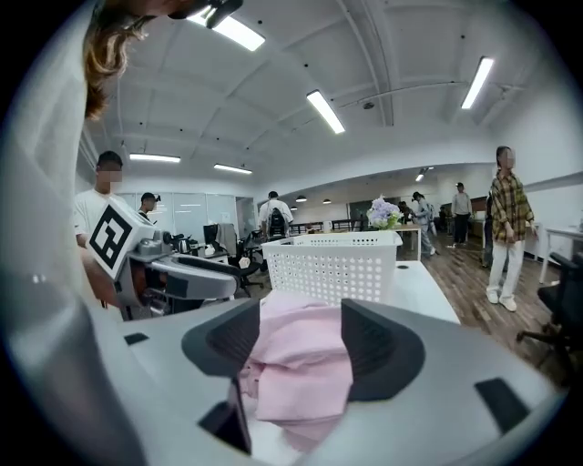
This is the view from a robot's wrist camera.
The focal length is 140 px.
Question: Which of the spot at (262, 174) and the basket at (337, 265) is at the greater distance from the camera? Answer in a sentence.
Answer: My answer is the spot at (262, 174).

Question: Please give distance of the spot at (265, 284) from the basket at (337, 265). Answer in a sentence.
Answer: They're about 235 cm apart.

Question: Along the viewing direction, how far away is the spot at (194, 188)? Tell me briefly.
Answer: Around 380 cm.

